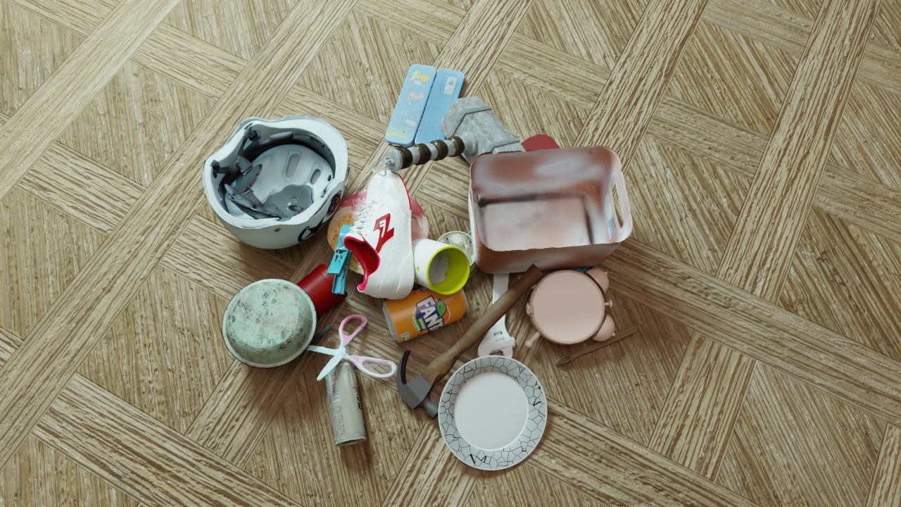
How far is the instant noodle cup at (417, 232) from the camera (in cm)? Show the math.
Edges: (332, 249), (417, 202)
Real size: about 18.2 cm
Size in pixels = sqrt((417 - 332)^2 + (249 - 202)^2) = 97 px
Focal length: about 650 px
Depth = focal length * real size / size in pixels = 650 * 18.2 / 97 = 122.0 cm
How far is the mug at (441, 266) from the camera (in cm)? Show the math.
Edges: (413, 265), (470, 265)
Real size: about 9.7 cm
Size in pixels = 470 - 413 = 57 px
Depth = focal length * real size / size in pixels = 650 * 9.7 / 57 = 110.6 cm
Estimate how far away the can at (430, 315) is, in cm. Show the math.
Edges: (387, 324), (465, 295)
Real size: about 14.8 cm
Size in pixels = sqrt((465 - 387)^2 + (324 - 295)^2) = 83 px
Depth = focal length * real size / size in pixels = 650 * 14.8 / 83 = 115.9 cm
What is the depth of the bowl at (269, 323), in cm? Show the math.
Edges: (222, 323), (316, 323)
Real size: about 15.7 cm
Size in pixels = 316 - 222 = 94 px
Depth = focal length * real size / size in pixels = 650 * 15.7 / 94 = 108.6 cm
